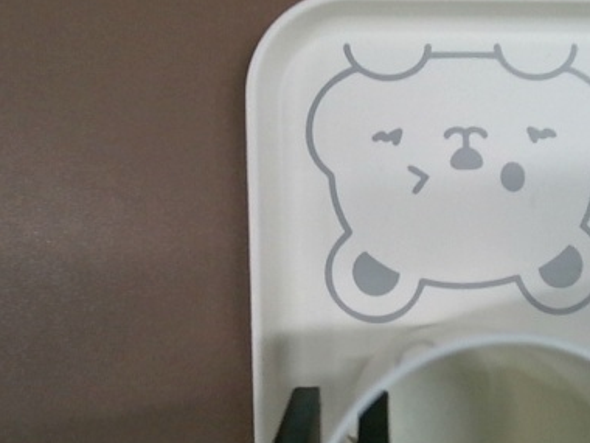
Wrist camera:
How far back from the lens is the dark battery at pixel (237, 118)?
I can't spot any dark battery.
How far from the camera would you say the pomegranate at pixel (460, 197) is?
I can't spot any pomegranate.
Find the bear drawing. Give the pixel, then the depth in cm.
(461, 182), 19 centimeters
